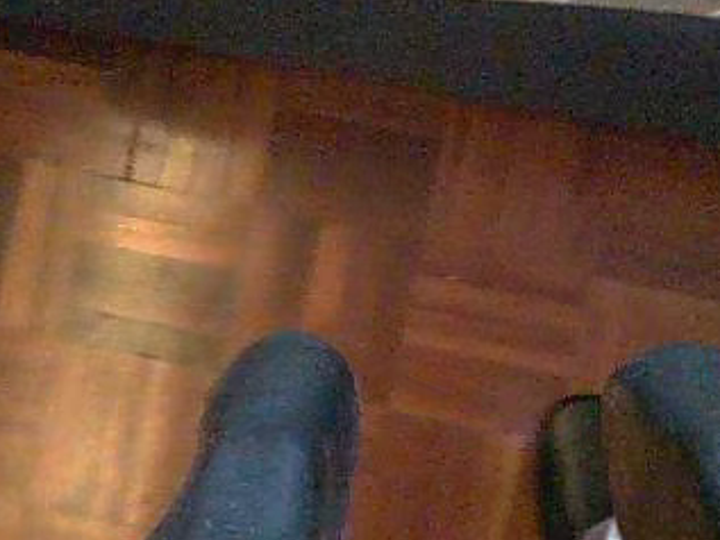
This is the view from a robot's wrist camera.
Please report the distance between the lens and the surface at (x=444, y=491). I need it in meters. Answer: That's 0.663 m.
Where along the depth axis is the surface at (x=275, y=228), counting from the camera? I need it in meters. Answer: 0.688 m, roughly.
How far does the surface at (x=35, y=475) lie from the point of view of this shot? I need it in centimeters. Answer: About 69.0 cm.
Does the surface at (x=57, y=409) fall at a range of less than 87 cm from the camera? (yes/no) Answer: Yes
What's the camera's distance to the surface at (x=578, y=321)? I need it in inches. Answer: Maybe 26.1 in.
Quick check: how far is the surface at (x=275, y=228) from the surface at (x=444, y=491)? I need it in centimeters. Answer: Around 23.0 cm, point to point.
